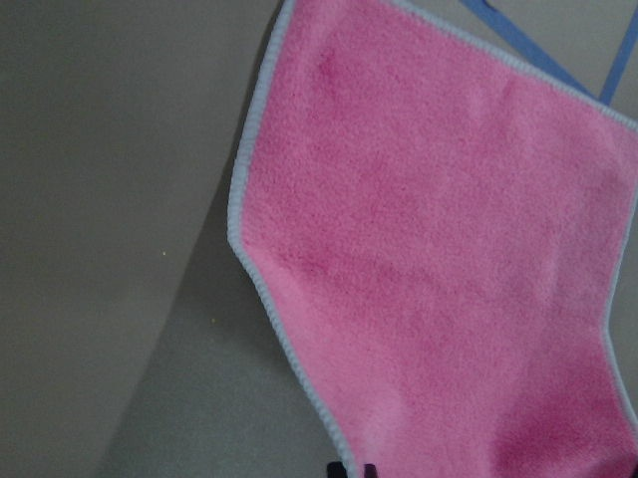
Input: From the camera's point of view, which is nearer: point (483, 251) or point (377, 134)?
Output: point (377, 134)
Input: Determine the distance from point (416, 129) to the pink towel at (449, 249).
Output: around 0.063 m
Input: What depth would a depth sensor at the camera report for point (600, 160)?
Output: around 0.277 m
